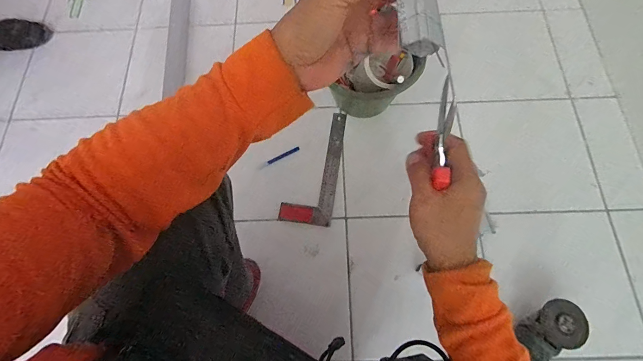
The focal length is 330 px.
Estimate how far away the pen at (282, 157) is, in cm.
82.3
